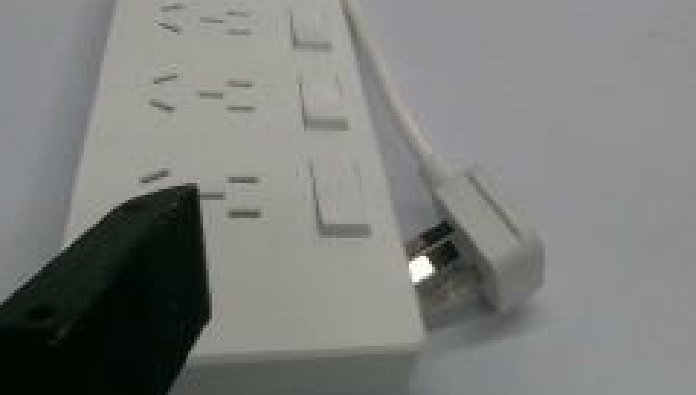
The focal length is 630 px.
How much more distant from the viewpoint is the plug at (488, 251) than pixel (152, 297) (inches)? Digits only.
3.3
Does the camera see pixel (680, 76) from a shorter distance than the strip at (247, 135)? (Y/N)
N.
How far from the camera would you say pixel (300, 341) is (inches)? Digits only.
5.8
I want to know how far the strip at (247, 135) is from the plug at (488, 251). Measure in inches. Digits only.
3.2
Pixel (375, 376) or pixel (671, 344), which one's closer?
pixel (375, 376)
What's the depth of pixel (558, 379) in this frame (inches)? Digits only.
7.1
